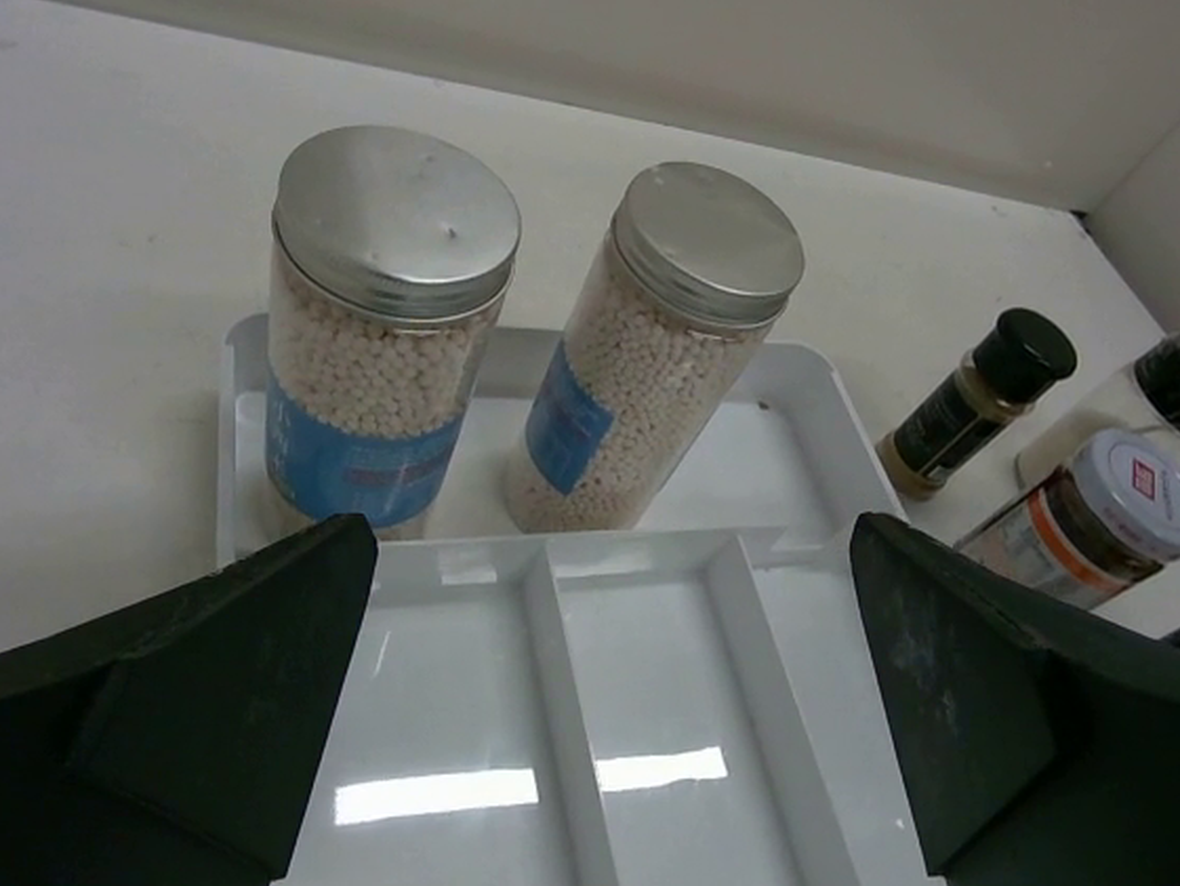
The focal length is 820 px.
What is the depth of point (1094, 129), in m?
0.709
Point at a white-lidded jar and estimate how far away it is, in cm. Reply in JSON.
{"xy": [394, 230], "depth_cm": 19.1}
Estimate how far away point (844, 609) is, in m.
0.363
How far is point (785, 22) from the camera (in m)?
0.562
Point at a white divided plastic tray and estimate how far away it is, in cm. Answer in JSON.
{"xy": [611, 733], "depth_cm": 29.1}
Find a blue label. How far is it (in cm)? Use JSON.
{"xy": [568, 428], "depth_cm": 28.0}
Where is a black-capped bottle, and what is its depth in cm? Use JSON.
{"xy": [1025, 354], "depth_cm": 35.7}
